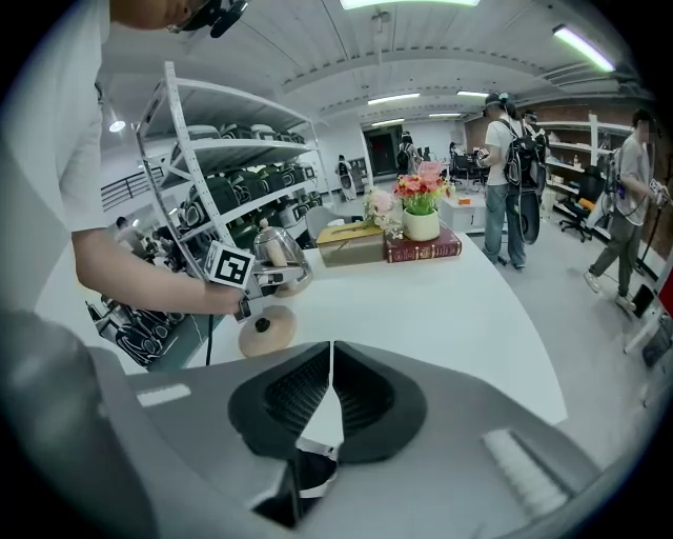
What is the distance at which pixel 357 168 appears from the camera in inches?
194.41

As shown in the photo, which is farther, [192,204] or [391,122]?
[391,122]

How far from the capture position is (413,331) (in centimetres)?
27.9

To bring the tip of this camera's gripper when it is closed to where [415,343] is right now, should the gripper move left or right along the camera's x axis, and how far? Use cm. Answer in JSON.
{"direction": "right", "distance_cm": 16.0}

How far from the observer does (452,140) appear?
3.598 m

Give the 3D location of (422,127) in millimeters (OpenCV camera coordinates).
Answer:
(2724, -4163, 3605)

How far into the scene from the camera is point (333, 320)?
0.356m

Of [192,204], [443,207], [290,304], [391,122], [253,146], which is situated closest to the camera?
[290,304]

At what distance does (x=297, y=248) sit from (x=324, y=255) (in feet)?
0.323

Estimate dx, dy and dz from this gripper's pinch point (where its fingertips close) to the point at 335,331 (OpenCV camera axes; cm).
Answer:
(1.3, 9.3, 22.4)

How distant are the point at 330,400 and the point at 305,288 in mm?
315

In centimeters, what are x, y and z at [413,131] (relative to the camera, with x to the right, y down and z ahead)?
(247.1, -407.3, 372.8)

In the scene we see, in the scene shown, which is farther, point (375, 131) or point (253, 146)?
point (375, 131)

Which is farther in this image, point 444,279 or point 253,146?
point 253,146

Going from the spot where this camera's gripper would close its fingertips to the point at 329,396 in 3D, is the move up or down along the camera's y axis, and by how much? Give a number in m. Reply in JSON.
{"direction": "down", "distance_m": 0.169}

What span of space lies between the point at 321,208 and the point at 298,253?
1.079m

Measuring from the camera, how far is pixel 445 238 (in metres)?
0.420

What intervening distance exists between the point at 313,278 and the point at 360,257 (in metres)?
0.164

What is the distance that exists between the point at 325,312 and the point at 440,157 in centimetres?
606.7

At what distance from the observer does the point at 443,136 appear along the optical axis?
3621mm

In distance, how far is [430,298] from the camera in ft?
1.069

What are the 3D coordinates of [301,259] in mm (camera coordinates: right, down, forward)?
(-93, -13, 457)

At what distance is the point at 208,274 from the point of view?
0.775 ft

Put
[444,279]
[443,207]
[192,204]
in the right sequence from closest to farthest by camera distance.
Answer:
[444,279] → [192,204] → [443,207]

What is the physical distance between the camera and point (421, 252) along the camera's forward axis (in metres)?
0.427

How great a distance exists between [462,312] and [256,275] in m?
0.423

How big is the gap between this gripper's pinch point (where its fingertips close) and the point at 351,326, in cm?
24.2
